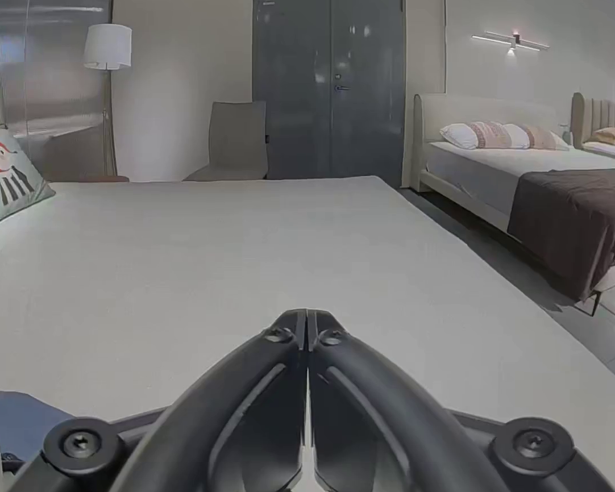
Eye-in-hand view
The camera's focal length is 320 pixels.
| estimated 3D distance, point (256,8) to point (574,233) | 2.88 metres. |
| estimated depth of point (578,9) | 2.32 metres. |
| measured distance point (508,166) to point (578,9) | 3.33 metres. |
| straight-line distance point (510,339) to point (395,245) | 0.38 metres. |
